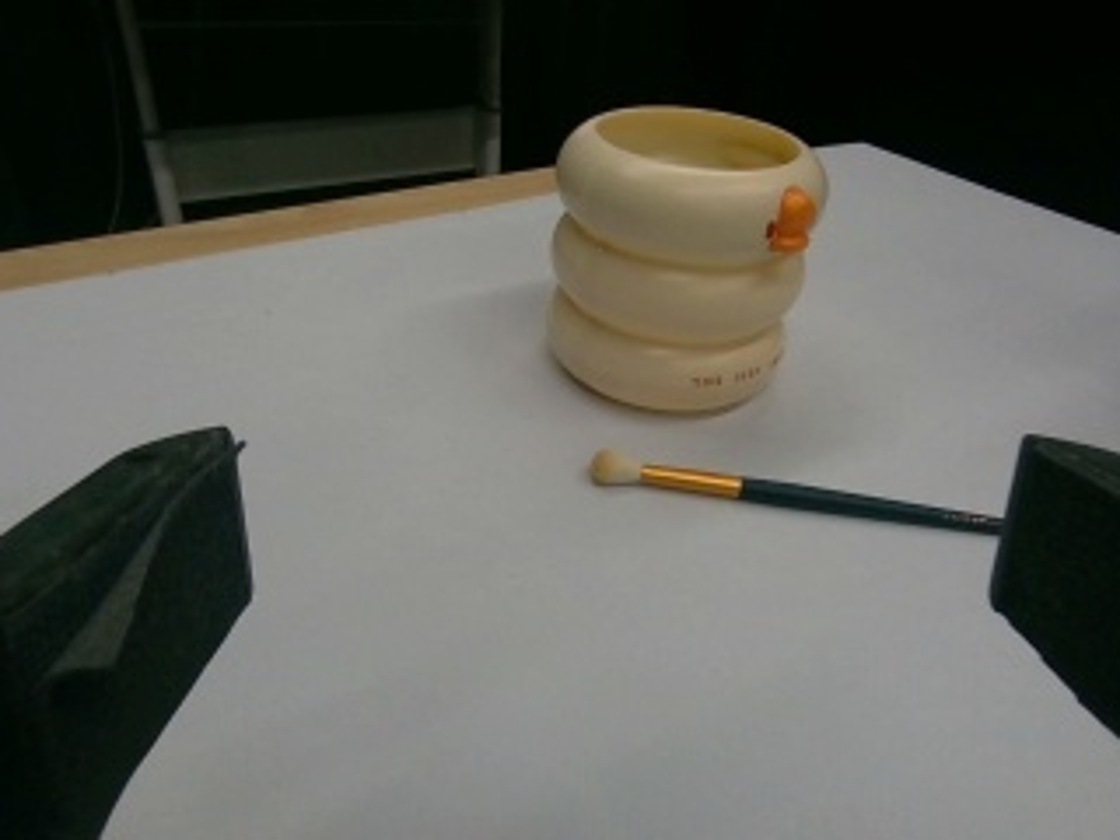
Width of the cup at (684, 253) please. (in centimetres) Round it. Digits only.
9
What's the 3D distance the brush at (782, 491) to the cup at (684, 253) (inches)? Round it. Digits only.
4
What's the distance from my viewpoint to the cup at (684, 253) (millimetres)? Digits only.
265
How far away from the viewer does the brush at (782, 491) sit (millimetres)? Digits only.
271
